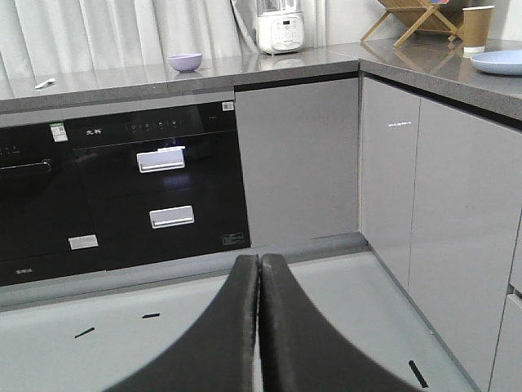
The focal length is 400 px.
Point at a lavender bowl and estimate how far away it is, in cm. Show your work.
Location: (186, 62)
Edge pixels: (170, 64), (201, 62)
Size in the image = √((201 - 170)² + (64 - 62)²) = 31 px
True size ≈ 11.5 cm
Depth = focal length × true size / size in the image = 400 × 11.5 / 31 = 148.4 cm
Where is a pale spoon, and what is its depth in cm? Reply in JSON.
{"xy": [44, 82], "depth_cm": 158.5}
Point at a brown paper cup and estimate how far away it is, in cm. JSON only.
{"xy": [476, 28], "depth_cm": 126.8}
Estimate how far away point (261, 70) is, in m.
1.420
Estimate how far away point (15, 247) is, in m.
1.549
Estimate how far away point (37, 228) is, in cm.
153.3
